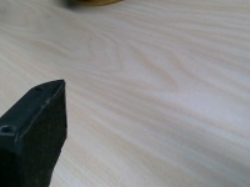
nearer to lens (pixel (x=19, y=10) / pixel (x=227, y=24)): pixel (x=227, y=24)
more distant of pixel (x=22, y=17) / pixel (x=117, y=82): pixel (x=22, y=17)
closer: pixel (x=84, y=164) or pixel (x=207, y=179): pixel (x=207, y=179)
